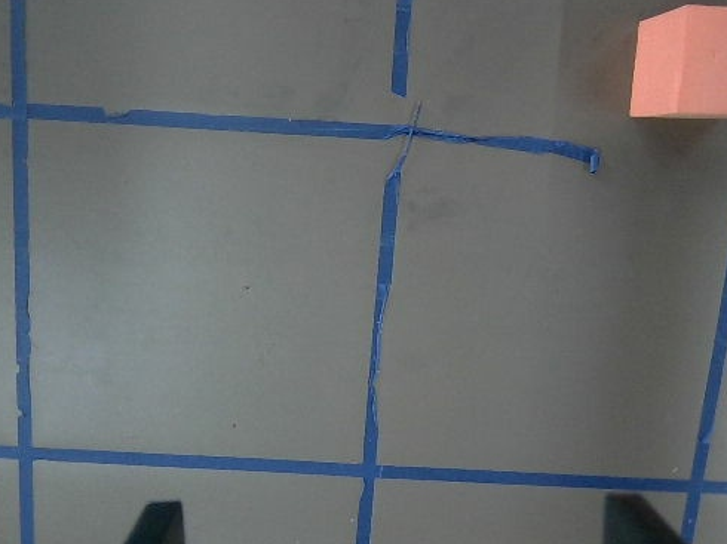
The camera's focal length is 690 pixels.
Input: Euclidean distance, fingertips → the orange block at pixel (709, 62)?
Output: 343 mm.
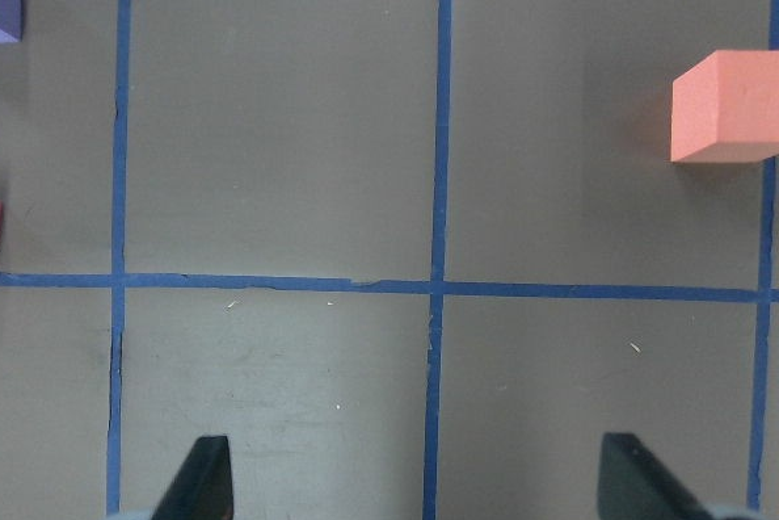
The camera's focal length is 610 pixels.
Input: Euclidean distance, fingertips → the orange block at pixel (724, 104)?
Output: 351 mm.
